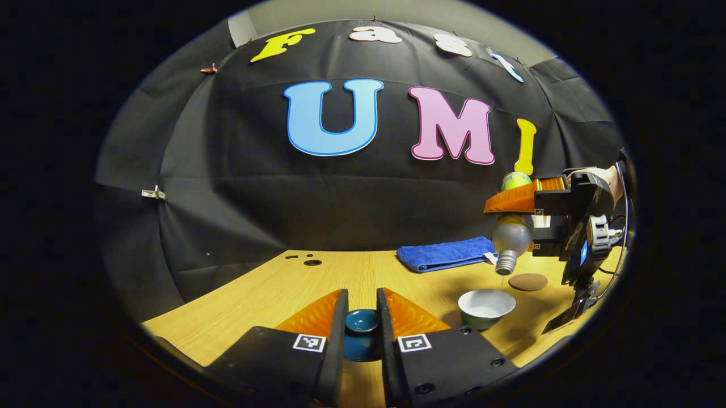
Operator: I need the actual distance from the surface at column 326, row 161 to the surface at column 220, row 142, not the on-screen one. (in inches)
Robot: about 16.6 in
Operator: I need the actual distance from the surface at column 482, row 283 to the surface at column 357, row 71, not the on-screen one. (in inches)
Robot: about 31.4 in
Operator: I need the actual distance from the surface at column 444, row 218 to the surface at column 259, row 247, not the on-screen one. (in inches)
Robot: about 27.3 in
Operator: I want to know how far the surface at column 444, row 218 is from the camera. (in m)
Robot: about 0.619 m
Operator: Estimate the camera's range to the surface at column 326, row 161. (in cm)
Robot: about 53.8 cm
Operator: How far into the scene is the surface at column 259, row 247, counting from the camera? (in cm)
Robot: about 58.0 cm
